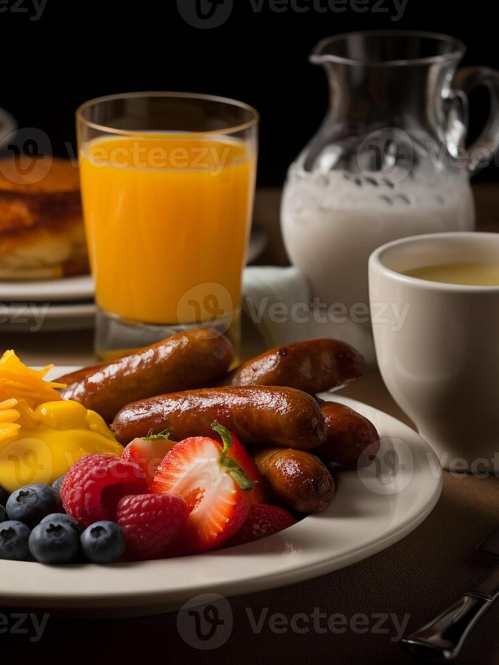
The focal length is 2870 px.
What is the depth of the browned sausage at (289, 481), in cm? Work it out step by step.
Endpoints: (261, 476), (332, 476)
Real size ≈ 2.9 cm
Apparent size = 332 - 261 = 71 px
Distance = focal length × real size / apparent size = 2870 × 2.9 / 71 = 117.2 cm
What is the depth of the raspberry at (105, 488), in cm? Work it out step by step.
Endpoints: (59, 490), (149, 490)
Real size ≈ 3.7 cm
Apparent size = 149 - 59 = 90 px
Distance = focal length × real size / apparent size = 2870 × 3.7 / 90 = 118.0 cm
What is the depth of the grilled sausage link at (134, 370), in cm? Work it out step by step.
Endpoints: (63, 398), (227, 337)
Real size ≈ 7.7 cm
Apparent size = √((227 - 63)² + (398 - 337)²) = 175 px
Distance = focal length × real size / apparent size = 2870 × 7.7 / 175 = 126.3 cm
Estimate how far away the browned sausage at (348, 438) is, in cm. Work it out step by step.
Endpoints: (344, 405), (345, 467)
Real size ≈ 2.6 cm
Apparent size = √((345 - 344)² + (467 - 405)²) = 62 px
Distance = focal length × real size / apparent size = 2870 × 2.6 / 62 = 120.4 cm
